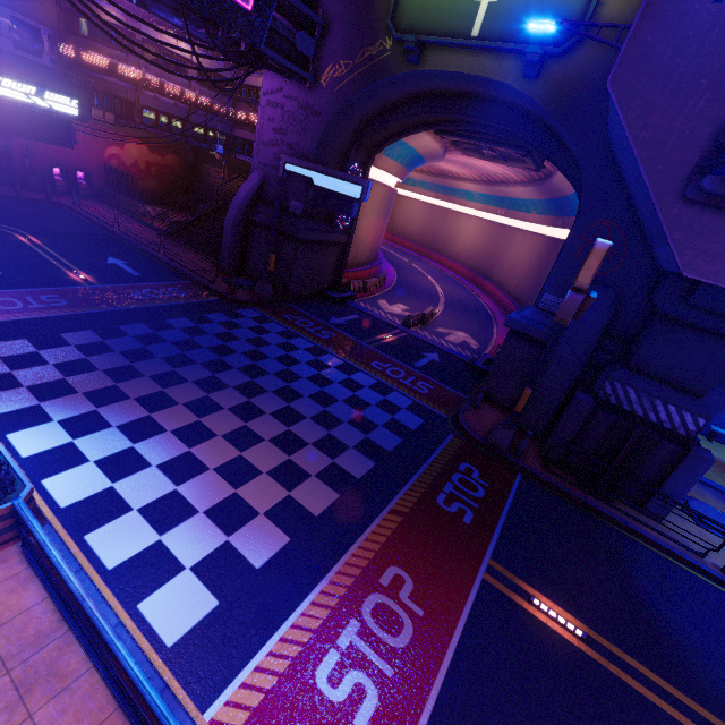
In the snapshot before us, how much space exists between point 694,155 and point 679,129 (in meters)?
0.69

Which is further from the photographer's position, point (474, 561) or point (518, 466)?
point (518, 466)

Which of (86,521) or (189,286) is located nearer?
(86,521)

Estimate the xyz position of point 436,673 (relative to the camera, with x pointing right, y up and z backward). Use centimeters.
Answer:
(132, -551, -643)

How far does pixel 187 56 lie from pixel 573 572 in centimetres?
4547

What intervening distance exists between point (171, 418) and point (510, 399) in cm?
1329

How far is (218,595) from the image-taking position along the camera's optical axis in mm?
6578

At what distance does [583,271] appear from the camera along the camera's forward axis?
6.57m

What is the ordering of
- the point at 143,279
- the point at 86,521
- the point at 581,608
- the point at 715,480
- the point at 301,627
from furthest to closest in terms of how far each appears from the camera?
the point at 143,279, the point at 715,480, the point at 581,608, the point at 86,521, the point at 301,627

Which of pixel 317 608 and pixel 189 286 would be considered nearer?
pixel 317 608

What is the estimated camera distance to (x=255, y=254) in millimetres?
22469

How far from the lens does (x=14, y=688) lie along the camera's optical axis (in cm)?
476

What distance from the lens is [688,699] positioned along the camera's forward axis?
7.23 meters

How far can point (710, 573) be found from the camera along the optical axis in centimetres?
1041

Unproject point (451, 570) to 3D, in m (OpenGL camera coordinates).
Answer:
(2.05, -4.80, -8.37)

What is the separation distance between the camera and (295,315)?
19922 millimetres

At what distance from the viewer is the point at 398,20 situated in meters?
14.8

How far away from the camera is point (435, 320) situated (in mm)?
26922

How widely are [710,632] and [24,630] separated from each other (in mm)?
14102

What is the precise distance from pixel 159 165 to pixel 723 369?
42.7 metres

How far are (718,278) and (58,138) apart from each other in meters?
17.7

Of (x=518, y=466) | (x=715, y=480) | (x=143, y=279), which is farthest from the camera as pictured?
(x=143, y=279)

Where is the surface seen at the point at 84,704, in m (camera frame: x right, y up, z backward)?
(-3.69, -4.53, -4.81)
